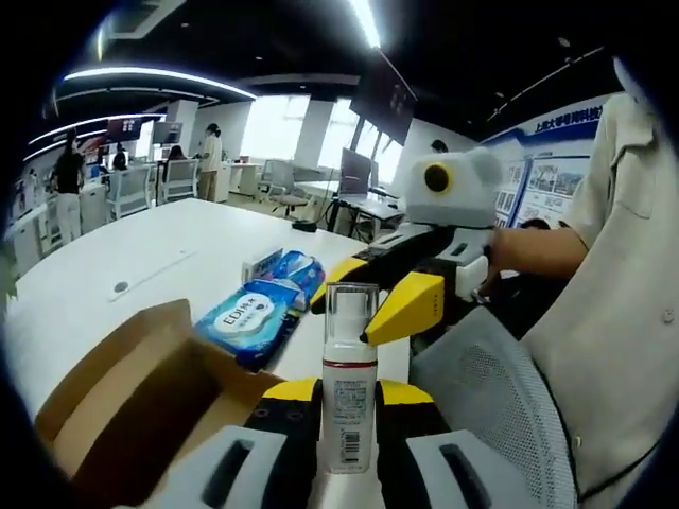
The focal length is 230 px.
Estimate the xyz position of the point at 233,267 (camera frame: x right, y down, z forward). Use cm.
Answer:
(-27.8, -1.9, 48.5)

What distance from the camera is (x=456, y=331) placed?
324mm

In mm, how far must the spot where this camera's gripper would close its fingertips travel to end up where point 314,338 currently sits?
250

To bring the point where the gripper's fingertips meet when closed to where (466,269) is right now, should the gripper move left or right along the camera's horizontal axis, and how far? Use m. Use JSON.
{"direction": "right", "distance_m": 0.071}

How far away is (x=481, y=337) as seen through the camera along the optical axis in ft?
0.91

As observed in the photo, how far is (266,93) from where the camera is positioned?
3.53 m

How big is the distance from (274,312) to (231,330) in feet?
0.24

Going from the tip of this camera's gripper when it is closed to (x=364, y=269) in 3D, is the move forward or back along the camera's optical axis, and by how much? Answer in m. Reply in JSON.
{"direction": "forward", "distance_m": 0.023}

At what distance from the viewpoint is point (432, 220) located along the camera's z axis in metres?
0.18

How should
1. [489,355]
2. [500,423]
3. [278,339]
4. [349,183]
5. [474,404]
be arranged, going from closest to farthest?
1. [500,423]
2. [474,404]
3. [489,355]
4. [278,339]
5. [349,183]

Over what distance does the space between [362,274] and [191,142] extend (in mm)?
6670

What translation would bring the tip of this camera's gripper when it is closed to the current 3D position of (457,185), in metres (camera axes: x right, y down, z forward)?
(0.087, -0.122, 0.026)

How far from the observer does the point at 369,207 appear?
3.438 ft

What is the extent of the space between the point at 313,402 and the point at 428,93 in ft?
13.49

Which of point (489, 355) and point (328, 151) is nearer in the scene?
point (489, 355)

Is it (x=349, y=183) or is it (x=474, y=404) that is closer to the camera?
(x=474, y=404)

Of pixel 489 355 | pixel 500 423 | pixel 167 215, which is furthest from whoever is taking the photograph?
pixel 167 215

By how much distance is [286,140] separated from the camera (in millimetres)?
3979

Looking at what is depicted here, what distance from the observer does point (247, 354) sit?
0.25m

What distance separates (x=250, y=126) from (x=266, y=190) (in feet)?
5.89

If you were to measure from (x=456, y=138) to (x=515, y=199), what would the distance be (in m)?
2.29

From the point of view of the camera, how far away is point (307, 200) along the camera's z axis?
9.280 ft

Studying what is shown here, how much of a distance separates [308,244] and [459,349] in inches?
22.01

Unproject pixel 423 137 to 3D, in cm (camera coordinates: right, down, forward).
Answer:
(139.3, -261.9, 347.1)

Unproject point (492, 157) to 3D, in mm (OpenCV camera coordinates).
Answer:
(122, -101, 142)

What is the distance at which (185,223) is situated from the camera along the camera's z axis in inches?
25.30
